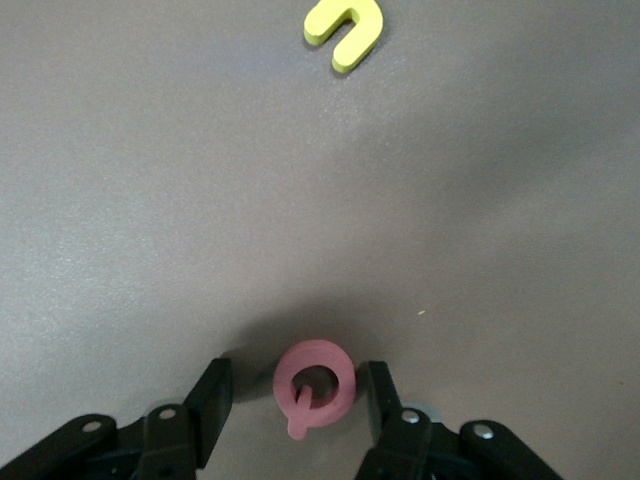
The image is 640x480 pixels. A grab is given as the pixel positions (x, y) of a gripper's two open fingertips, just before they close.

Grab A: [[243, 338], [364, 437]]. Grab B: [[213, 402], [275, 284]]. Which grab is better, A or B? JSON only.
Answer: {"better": "A", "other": "misses"}

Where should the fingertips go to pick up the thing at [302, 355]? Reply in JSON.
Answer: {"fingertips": [[248, 381], [382, 379]]}

